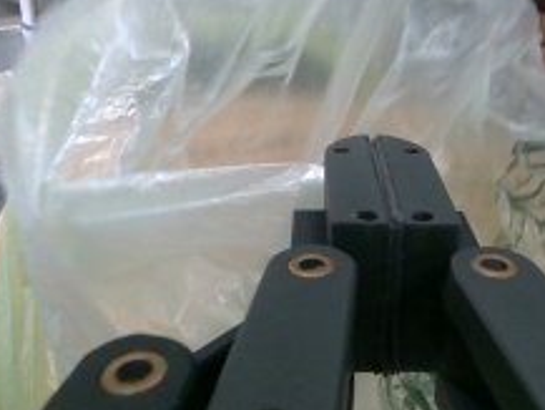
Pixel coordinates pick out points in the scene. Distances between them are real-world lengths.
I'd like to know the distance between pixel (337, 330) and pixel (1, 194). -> 75.7 inches
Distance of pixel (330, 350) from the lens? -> 2.4 inches
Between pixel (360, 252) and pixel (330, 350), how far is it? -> 1.1 inches
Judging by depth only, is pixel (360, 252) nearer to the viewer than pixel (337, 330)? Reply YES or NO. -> NO
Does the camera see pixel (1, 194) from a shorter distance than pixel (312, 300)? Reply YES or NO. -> NO
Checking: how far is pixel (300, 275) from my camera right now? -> 3.0 inches
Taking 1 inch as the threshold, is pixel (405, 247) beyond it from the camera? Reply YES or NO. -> YES
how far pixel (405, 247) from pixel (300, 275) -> 0.8 inches
